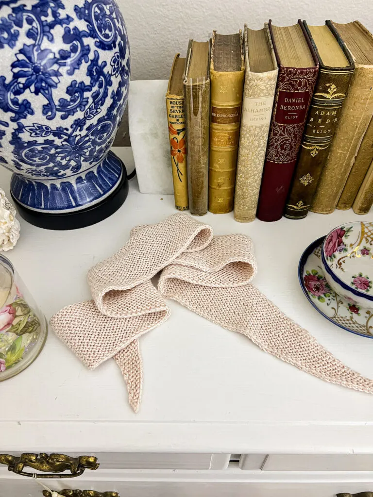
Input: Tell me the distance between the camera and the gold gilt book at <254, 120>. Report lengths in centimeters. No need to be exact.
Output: 48 centimetres
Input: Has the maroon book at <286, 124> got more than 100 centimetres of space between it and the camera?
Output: no
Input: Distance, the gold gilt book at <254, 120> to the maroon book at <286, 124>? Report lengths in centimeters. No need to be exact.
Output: 3 centimetres
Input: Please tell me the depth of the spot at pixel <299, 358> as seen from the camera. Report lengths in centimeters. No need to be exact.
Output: 44 centimetres
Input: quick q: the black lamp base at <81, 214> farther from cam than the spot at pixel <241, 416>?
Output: yes
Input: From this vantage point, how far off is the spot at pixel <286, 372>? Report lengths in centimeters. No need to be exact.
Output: 43 centimetres
